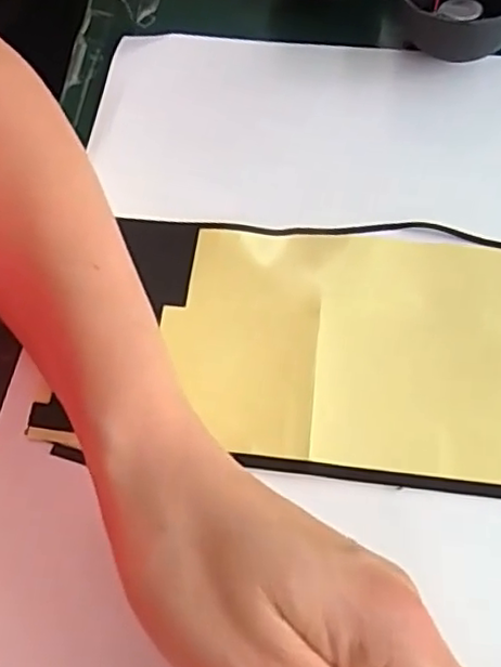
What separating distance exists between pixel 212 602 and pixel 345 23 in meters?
0.307

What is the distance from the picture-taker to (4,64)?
29.7 centimetres

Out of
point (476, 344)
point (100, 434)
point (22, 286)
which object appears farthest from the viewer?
point (476, 344)

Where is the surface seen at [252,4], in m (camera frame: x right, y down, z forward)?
(0.001, -0.194, 0.381)

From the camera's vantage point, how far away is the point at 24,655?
0.872ft

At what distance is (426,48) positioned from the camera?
13.43 inches

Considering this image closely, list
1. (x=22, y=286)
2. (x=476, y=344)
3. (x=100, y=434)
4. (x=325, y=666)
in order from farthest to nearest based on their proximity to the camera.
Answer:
(x=476, y=344) → (x=22, y=286) → (x=100, y=434) → (x=325, y=666)

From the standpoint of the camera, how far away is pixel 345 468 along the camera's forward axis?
0.904ft

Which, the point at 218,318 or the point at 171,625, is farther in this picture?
the point at 218,318

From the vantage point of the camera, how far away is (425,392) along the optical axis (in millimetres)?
283

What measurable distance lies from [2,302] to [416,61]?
24.5cm

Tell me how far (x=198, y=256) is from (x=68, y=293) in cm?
8.6

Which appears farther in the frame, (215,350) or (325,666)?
(215,350)

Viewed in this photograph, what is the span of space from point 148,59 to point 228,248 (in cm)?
13.1

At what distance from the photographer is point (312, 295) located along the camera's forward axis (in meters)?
0.300

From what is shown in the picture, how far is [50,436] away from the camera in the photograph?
28.7 cm

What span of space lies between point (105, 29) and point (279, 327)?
0.693 ft

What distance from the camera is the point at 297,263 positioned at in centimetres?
30.8

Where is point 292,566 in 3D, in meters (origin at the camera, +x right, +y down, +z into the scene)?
(0.011, 0.060, 0.190)

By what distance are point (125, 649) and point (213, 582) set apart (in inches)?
3.64

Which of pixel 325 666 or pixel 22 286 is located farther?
pixel 22 286

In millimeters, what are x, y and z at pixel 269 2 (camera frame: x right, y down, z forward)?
(11, -195, 381)

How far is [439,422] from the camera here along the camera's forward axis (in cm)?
27.9
